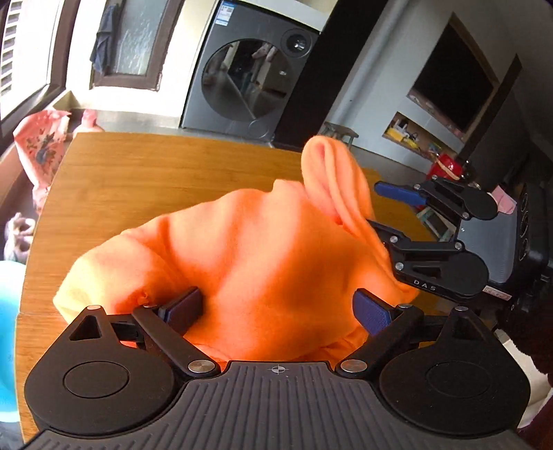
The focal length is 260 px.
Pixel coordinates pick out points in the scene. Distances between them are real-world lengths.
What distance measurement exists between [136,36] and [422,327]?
1.77m

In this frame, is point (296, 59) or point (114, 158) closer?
point (114, 158)

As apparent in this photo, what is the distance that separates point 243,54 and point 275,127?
0.59 metres

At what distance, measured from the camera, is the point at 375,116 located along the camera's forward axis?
2.18 meters

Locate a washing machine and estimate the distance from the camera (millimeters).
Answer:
(249, 76), 1407 millimeters

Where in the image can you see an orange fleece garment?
[262, 256]

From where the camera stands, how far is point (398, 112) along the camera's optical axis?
2213mm

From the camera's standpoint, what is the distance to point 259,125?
169.7 cm

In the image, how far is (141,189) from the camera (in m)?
0.26

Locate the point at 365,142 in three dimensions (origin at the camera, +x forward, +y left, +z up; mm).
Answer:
(2388, -857, 815)

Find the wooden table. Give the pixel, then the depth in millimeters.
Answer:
(145, 172), 280 millimeters

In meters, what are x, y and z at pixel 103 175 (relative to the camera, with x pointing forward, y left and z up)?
(0.248, 0.205, 0.058)

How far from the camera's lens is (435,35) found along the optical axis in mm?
1642

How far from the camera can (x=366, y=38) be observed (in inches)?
53.60

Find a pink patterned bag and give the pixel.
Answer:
(41, 145)

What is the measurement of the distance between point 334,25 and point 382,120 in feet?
3.93

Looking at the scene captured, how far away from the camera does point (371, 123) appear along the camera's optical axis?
2.23m

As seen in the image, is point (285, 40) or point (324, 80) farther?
point (324, 80)

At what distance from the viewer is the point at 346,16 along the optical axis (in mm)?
1224

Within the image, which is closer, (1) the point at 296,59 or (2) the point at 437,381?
(2) the point at 437,381

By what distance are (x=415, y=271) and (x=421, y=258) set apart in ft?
0.05
